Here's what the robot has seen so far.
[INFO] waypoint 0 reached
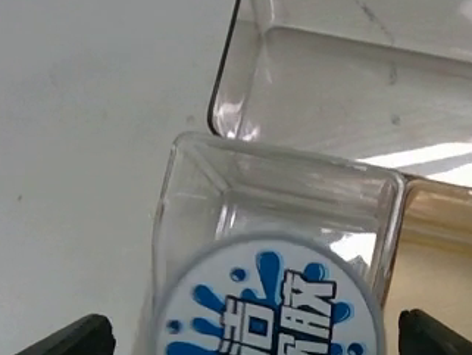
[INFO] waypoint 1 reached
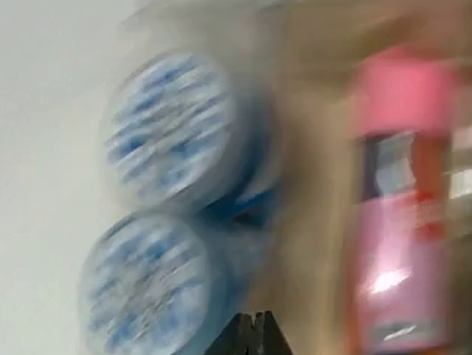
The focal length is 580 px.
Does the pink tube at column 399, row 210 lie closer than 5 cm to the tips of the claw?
no
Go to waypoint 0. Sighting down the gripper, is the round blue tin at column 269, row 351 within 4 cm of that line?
yes
